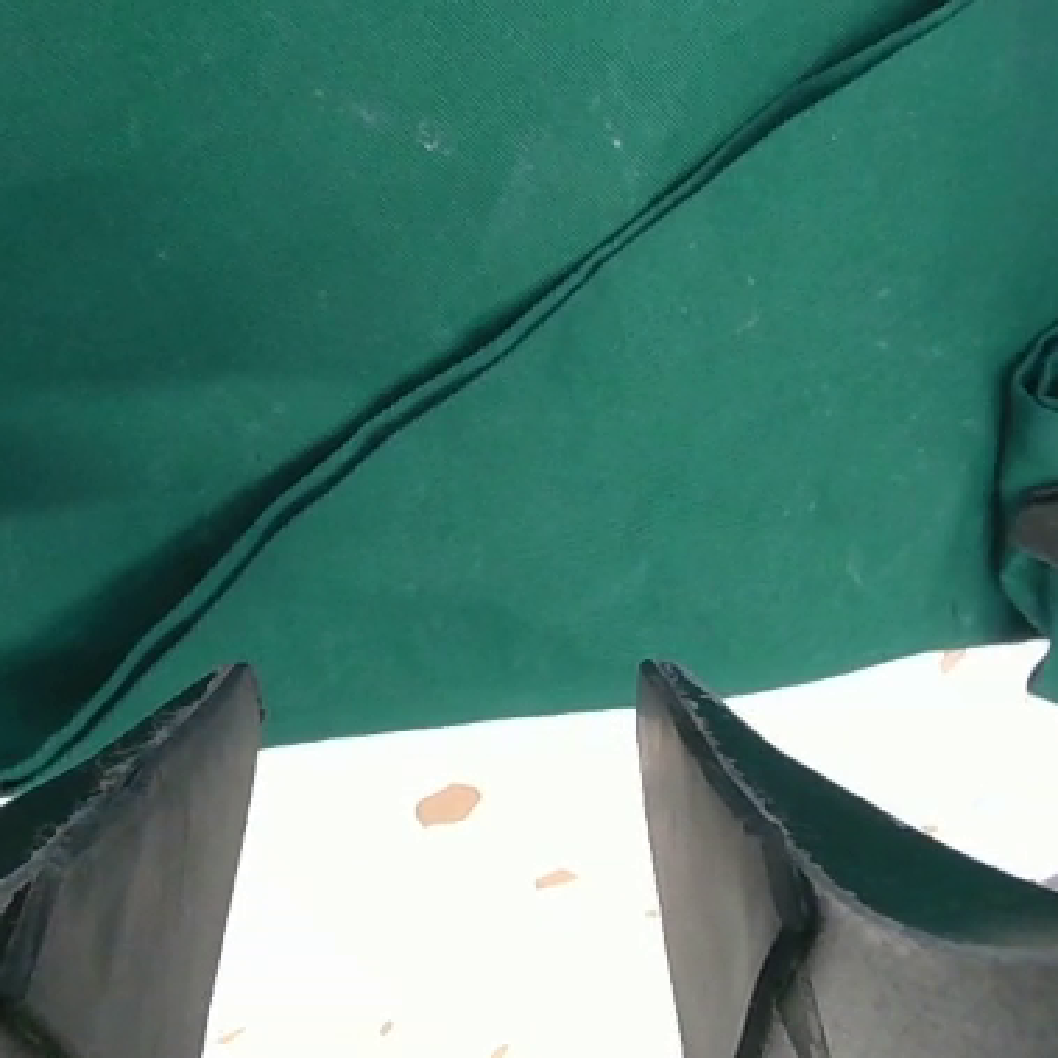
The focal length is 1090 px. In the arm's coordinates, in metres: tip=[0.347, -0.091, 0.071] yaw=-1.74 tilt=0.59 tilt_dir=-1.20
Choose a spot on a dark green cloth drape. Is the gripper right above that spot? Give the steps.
Dark green cloth drape: at (450, 269)
Where the gripper would land: (308, 500)
Offset right in the image ≈ 0.031 m
Offset up in the image ≈ 0.034 m
Image right, in the arm's axes = (cos(yaw), sin(yaw)) = (cos(-1.74), sin(-1.74)) = (-0.168, -0.986)
Image up, in the arm's axes = (-sin(yaw), cos(yaw)) = (0.986, -0.168)
Move = offset right × image right + offset up × image up = 0.031 × (-0.168, -0.986) + 0.034 × (0.986, -0.168) = (0.028, -0.036) m
New position = tip + move = (0.347, -0.091) + (0.028, -0.036) = (0.375, -0.127) m
Distance to move = √(0.028² + (-0.036)²) = 0.046 m
Lined up (within 0.02 m)? 0.046 ≥ 0.02, so no
